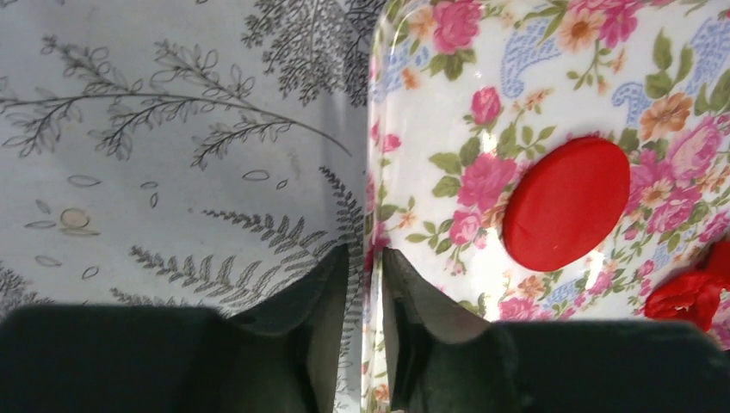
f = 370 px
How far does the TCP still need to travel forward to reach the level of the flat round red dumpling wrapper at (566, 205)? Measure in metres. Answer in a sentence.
In the gripper's forward direction, the gap from the tips to the flat round red dumpling wrapper at (566, 205) measures 0.023 m.
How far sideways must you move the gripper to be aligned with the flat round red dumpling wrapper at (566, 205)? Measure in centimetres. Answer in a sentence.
The sideways correction needed to align the end effector with the flat round red dumpling wrapper at (566, 205) is 8.9 cm right.
